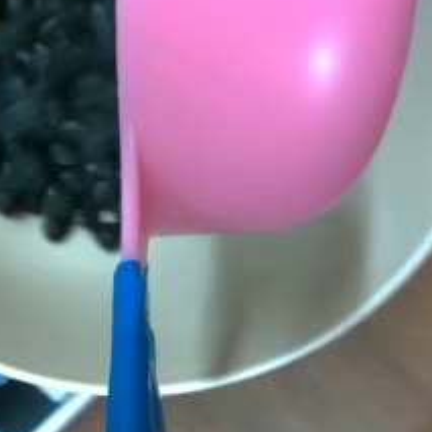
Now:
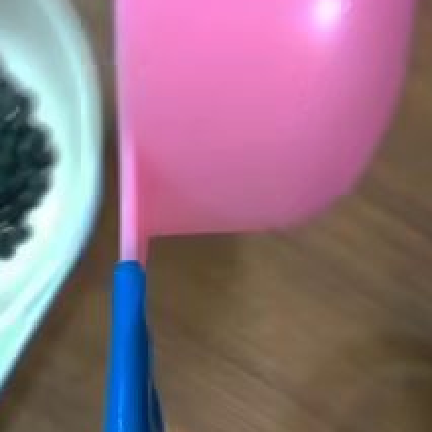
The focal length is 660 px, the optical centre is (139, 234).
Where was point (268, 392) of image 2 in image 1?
[412, 403]
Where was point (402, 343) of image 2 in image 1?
out of view
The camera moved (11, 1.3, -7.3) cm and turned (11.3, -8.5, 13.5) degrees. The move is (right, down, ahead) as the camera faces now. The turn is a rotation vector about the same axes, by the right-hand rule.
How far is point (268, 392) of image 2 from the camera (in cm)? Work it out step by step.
Same point in image 1: (412, 403)
Lens distortion: small
Without the rotation = (412, 403) rotated by (-11.3, 8.5, -13.5) degrees = (613, 477)
Disparity in x = 613 − 268 = 345 px
Pixels from centre = 613 − 139 = 474 px
Depth = (focal length × move right − pixels from centre × move ahead) / disparity = (660 × 11 − 474 × (-7.3)) / 345 = (7260 − (-3460.2)) / 345 = 10720.2 / 345 = 31.1 cm
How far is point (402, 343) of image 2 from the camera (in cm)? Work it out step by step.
Same point in image 1: out of view, so can't triangulate
Estimated depth ≈ 30.9 cm
